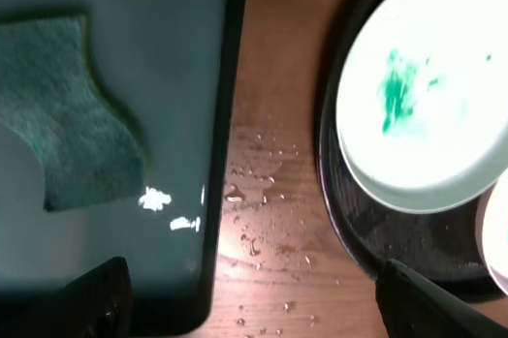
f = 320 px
When the tray at (165, 32) is dragged toward the photo's centre, which side of it trails, left or right?
A. right B. left
-> B. left
To approach the white plate at (449, 46), should a gripper at the image's centre head right or left in the picture?
A. right B. left
-> A. right
